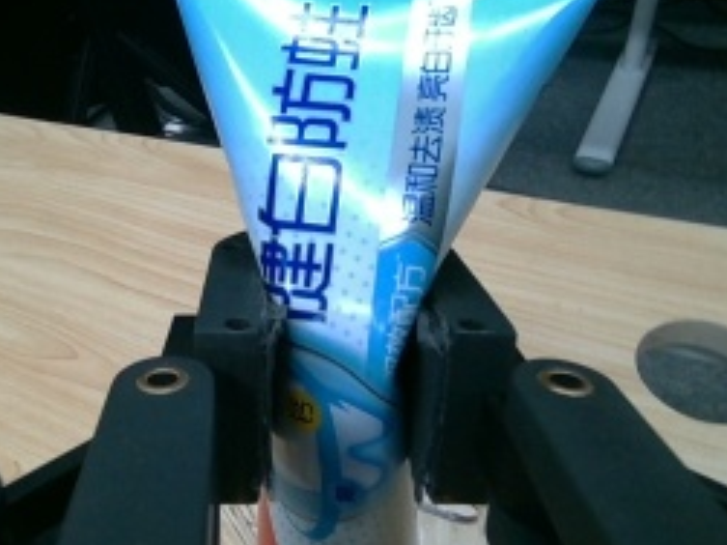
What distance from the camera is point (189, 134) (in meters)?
1.407

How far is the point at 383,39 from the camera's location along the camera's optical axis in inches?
3.26

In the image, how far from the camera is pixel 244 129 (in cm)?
8.4

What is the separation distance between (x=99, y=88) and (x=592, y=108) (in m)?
1.074

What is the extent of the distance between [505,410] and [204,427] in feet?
0.115

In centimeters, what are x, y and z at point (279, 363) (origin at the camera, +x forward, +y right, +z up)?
(8.6, -1.2, -1.2)

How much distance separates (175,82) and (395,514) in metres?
1.379

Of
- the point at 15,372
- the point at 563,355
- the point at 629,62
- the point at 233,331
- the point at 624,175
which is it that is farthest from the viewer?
the point at 629,62

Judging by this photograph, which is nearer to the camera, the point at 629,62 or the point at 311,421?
the point at 311,421

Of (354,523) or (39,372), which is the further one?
(39,372)

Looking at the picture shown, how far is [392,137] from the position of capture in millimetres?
83

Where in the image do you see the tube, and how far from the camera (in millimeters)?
[372,131], 83 millimeters

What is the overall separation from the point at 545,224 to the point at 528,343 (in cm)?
7.6

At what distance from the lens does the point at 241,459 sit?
0.079 metres

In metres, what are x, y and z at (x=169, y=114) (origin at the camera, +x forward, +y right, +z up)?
(1.407, -0.451, 0.367)

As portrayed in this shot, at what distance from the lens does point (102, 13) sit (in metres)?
1.222

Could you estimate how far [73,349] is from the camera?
0.313 metres

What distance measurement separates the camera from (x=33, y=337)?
1.052 ft
